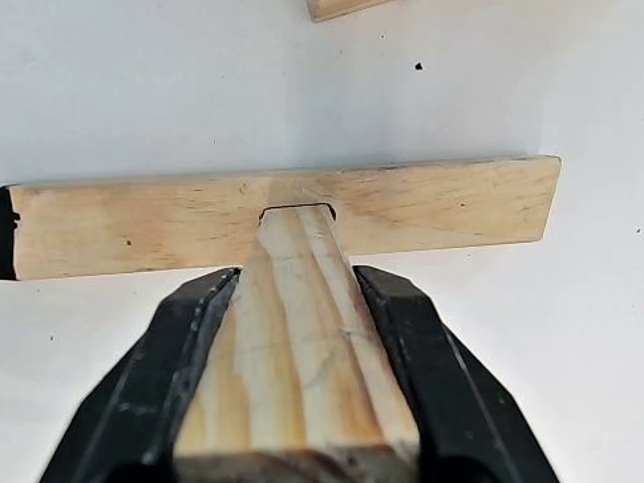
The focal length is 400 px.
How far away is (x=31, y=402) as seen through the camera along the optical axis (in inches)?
5.78

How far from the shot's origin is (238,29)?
0.14 m

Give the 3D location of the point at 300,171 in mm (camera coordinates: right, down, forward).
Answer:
(-7, -24, 140)

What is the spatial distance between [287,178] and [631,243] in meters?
0.14

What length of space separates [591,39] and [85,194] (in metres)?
0.19

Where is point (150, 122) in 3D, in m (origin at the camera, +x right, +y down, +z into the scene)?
(-0.060, -0.041, 0.139)

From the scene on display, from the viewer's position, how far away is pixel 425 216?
14.7cm

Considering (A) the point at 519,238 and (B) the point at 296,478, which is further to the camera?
(A) the point at 519,238

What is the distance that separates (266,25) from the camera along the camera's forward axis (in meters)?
0.14

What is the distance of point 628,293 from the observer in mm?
173

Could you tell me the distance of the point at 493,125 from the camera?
6.08 inches

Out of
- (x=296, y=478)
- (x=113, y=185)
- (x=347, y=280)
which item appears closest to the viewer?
(x=296, y=478)

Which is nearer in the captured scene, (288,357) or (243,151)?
(288,357)

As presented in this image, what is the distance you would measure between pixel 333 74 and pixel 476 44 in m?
0.05

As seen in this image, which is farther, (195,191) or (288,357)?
(195,191)

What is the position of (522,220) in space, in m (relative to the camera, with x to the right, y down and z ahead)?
(0.072, -0.007, 0.153)

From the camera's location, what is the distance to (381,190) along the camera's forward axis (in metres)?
0.14

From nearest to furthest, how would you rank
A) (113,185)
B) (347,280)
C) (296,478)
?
(296,478)
(347,280)
(113,185)

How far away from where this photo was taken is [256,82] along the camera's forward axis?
14.2 centimetres

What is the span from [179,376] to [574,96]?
0.17 meters

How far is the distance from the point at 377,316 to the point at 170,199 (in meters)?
0.09

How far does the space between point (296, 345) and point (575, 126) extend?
14.7 centimetres

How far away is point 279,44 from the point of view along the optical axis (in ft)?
0.46
